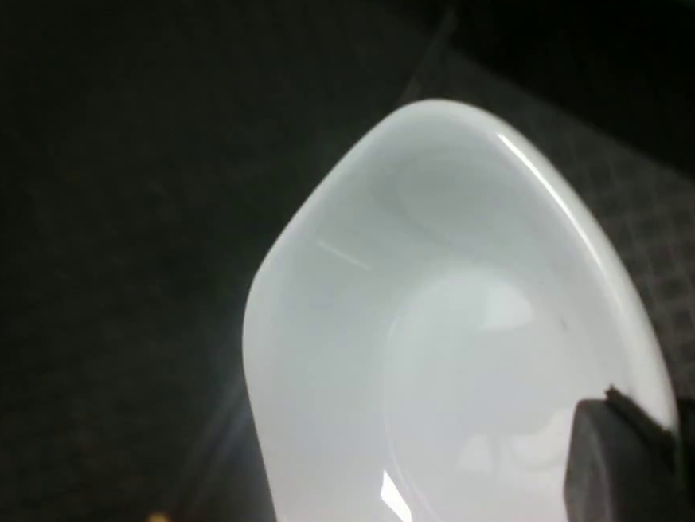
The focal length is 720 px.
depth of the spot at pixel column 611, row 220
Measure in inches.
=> 9.4
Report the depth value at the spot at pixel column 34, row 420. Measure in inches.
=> 9.9
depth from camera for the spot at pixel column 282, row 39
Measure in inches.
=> 9.6
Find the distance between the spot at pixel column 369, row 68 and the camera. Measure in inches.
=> 9.5
